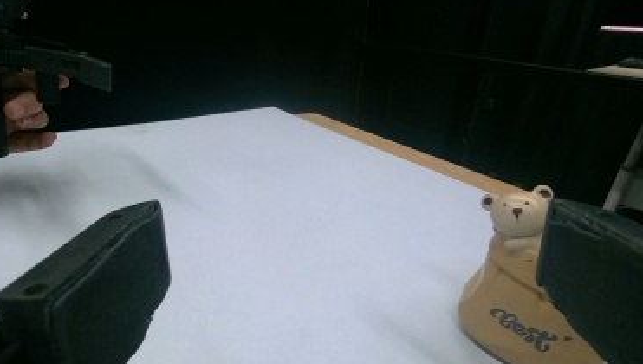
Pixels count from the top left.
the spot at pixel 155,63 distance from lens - 1.17 metres
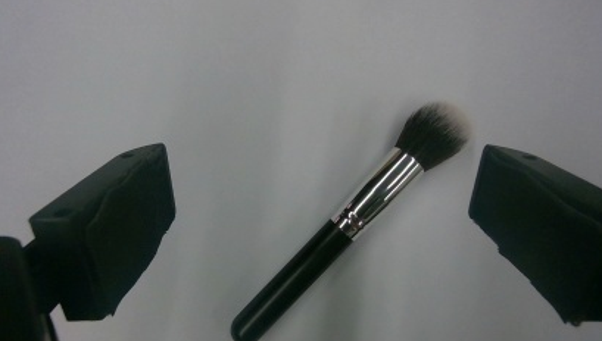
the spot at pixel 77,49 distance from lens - 0.21 metres
